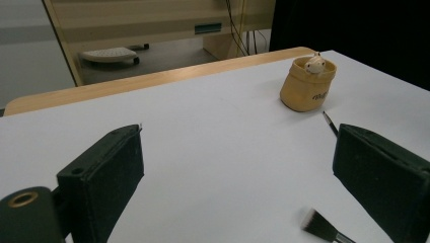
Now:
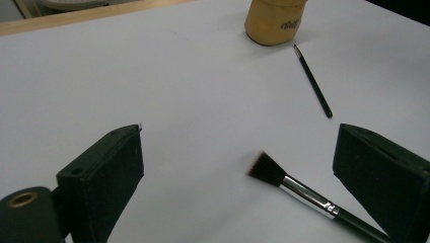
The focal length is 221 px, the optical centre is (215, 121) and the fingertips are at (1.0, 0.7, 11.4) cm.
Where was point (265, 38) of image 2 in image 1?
[298, 106]
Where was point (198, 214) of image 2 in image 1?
out of view
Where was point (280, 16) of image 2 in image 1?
[312, 90]
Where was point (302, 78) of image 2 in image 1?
[332, 139]
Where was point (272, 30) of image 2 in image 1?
[305, 100]
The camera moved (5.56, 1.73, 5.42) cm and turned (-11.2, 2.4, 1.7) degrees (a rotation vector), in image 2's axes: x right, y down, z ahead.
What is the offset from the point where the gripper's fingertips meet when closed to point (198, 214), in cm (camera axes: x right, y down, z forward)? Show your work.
Same point in image 1: out of view, so can't triangulate
Depth by eye ~ 17.1 cm
Right of the camera = (x - centre x) * depth / focal length = (198 - 215) * 17.1 / 221 = -1.3 cm
Down from the camera = (y - centre y) * depth / focal length = (214 - 121) * 17.1 / 221 = 7.2 cm
From the fingertips = (right, down, depth) - fingertips = (-1.3, 7.2, 17.1) - (1.0, 0.7, 11.4) = (-2.3, 6.5, 5.7) cm
Would the fingertips close on that exact spot? no
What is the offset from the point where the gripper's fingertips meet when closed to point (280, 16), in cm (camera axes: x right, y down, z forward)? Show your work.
Same point in image 1: (312, 90)
Lens distortion: small
Corrected for the turn = (312, 90) rotated by (11.2, -2.4, -1.7) degrees = (304, 42)
Shift in y = 42 - 16 = 26 px
Pixels from centre = 42 - 121 = -79 px
Depth = (focal length * move down - pixels from centre * move ahead) / shift = (221 * 1.73 - (-79) * 5.42) / 26 = (382.33 - (-428.18)) / 26 = 810.51 / 26 = 31.2 cm
Right of the camera ~ 9.3 cm
Down from the camera ~ -15.0 cm
From the fingertips = (right, down, depth) - fingertips = (9.3, -15.0, 31.2) - (1.0, 0.7, 11.4) = (8.3, -15.7, 19.8) cm
Would the fingertips close on that exact spot? no
